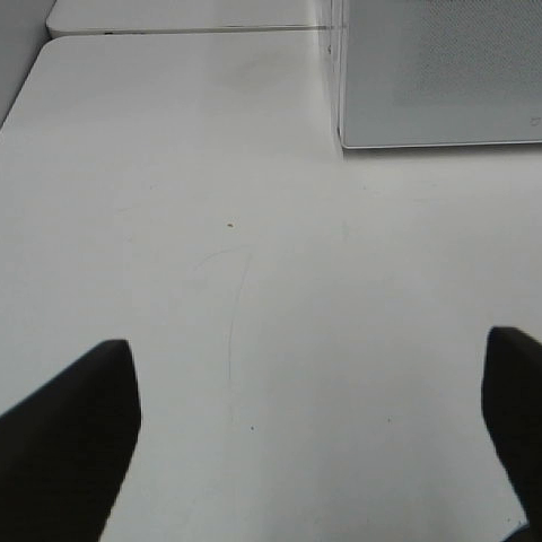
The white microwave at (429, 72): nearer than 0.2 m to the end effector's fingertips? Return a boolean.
false
